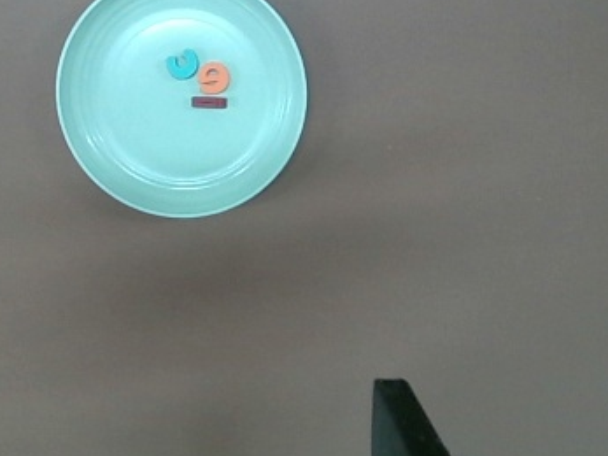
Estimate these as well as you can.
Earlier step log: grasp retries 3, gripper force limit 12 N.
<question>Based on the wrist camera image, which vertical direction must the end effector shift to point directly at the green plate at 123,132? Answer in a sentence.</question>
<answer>In the wrist camera image, pointing straight at the green plate at 123,132 requires the gripper to move up.</answer>
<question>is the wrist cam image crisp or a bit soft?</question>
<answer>It's a bit soft, with fine detail slightly blurred.</answer>
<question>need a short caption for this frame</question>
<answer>Small letter-like pieces on a plate</answer>
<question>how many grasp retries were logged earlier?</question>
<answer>3 retries</answer>
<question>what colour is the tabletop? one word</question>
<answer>Brown</answer>
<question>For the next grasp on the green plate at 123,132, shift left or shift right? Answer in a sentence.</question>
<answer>To center on the green plate at 123,132, the arm must translate left.</answer>
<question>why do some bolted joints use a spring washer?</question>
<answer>It is meant to keep some tension on the joint and help stop the fastener working loose.</answer>
